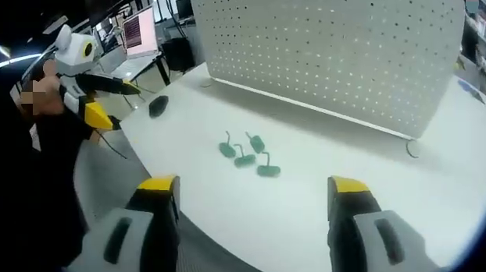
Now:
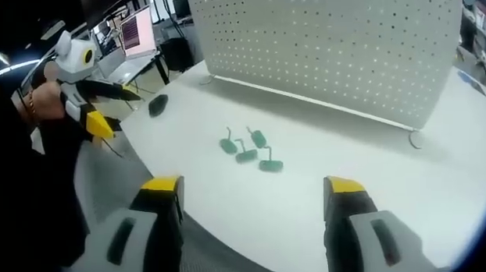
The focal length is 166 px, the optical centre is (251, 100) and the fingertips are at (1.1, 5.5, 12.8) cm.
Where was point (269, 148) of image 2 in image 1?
[267, 153]
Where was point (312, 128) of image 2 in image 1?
[311, 135]
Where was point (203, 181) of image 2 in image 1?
[201, 183]
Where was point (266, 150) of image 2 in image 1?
[265, 155]
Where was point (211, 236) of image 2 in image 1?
[208, 238]
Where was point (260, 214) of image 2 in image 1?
[257, 218]
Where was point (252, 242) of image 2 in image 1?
[249, 245]
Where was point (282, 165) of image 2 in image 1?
[279, 171]
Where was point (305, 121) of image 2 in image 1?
[305, 128]
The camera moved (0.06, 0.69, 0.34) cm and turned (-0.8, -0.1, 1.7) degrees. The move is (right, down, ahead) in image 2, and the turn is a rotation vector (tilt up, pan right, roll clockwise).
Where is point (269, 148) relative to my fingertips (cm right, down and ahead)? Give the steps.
Same point in image 1: (267, 153)
Lens distortion: small
Without the rotation = (267, 153) rotated by (0.8, 0.1, -1.7) degrees = (269, 150)
Disparity in y = 150 − 148 = 2 px, too small to triangulate
Depth by eye ≈ 33.1 cm
Right of the camera ≈ 3.8 cm
Down from the camera ≈ 9.8 cm
Offset = (right, down, depth) − fingertips = (3.8, 9.8, 33.1) − (1.1, 5.5, 12.8) = (2.7, 4.3, 20.3) cm
Between the fingers? no
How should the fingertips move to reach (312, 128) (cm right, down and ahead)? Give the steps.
Same point in image 1: (311, 135)
Lens distortion: small
Without the rotation = (311, 135) rotated by (0.8, 0.1, -1.7) degrees = (312, 131)
Disparity in y = 131 − 128 = 3 px, too small to triangulate
Depth by eye ≈ 35.0 cm
Right of the camera ≈ 13.8 cm
Down from the camera ≈ 6.4 cm
Offset = (right, down, depth) − fingertips = (13.8, 6.4, 35.0) − (1.1, 5.5, 12.8) = (12.7, 0.9, 22.2) cm
Between the fingers? no
